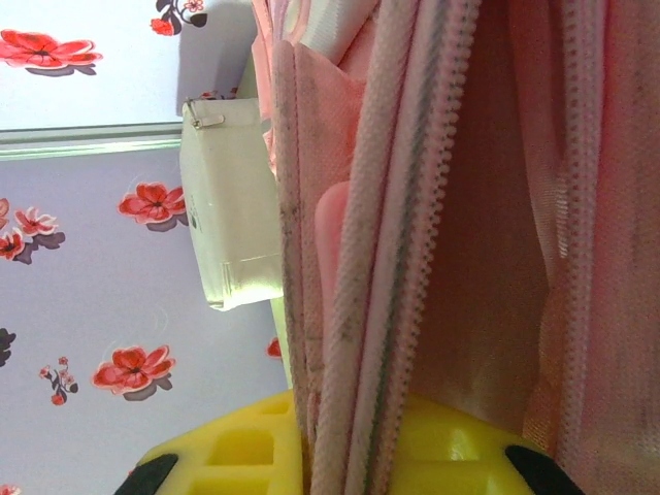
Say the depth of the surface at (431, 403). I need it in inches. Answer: 3.1 in
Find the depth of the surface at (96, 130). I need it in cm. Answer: 64.0 cm
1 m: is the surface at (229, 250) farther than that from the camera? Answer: Nope
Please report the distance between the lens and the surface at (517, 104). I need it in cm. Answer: 8.4 cm
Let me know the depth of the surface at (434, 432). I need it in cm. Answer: 7.0 cm
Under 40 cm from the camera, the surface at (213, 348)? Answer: Nope
